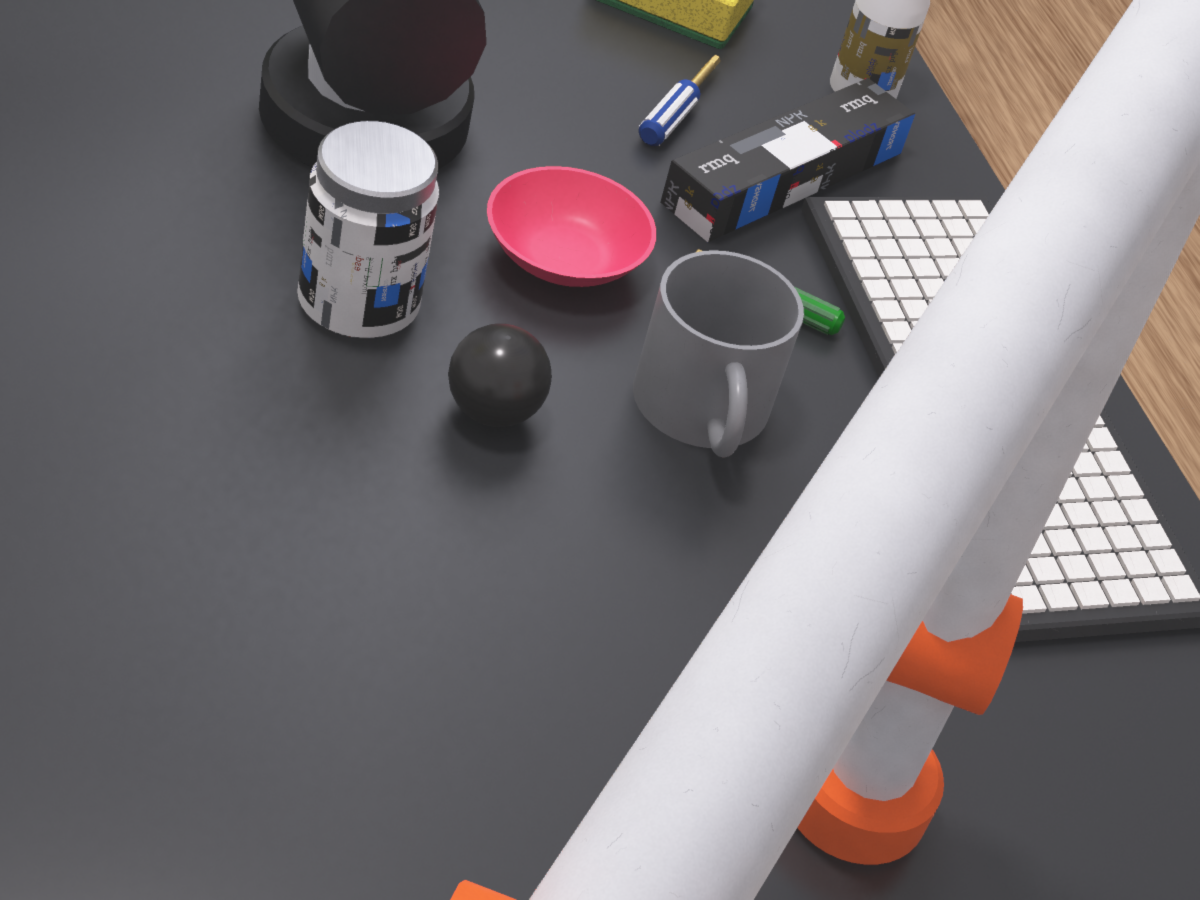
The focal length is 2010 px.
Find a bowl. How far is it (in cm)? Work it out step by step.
Location: (570, 225)
Endpoints: (487, 213), (654, 241)
Size in pixels = √((654 - 487)² + (241 - 213)²) = 169 px
Actual size ≈ 10.2 cm
Depth = focal length · actual size / size in pixels = 2010 · 10.2 / 169 = 121.3 cm
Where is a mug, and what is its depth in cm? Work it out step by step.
Location: (709, 372)
Endpoints: (682, 441), (747, 256)
Size in pixels = √((747 - 682)² + (441 - 256)²) = 196 px
Actual size ≈ 11.1 cm
Depth = focal length · actual size / size in pixels = 2010 · 11.1 / 196 = 113.8 cm
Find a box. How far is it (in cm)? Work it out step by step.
Location: (785, 159)
Endpoints: (770, 119), (804, 197)
Size in pixels = √((804 - 770)² + (197 - 119)²) = 85 px
Actual size ≈ 5.5 cm
Depth = focal length · actual size / size in pixels = 2010 · 5.5 / 85 = 130.1 cm
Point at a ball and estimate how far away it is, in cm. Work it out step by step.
Location: (500, 375)
Endpoints: (463, 339), (535, 411)
Size in pixels = √((535 - 463)² + (411 - 339)²) = 102 px
Actual size ≈ 5.5 cm
Depth = focal length · actual size / size in pixels = 2010 · 5.5 / 102 = 108.4 cm
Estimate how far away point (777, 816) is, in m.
0.452
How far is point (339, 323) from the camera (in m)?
1.128
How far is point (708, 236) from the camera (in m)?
1.259
